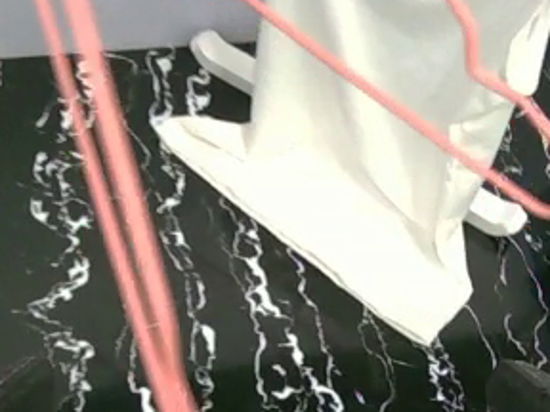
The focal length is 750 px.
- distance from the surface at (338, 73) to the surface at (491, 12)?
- about 14.4 centimeters
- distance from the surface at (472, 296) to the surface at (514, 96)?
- about 20.9 centimeters
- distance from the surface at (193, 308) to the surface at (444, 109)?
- about 26.0 centimeters
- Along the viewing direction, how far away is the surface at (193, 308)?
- about 62.8 centimeters
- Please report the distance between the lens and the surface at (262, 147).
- about 71.2 centimeters
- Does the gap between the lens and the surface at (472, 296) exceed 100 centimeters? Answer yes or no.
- no
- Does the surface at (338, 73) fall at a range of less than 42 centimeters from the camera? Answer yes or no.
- no
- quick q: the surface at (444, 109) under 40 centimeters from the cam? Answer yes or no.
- no
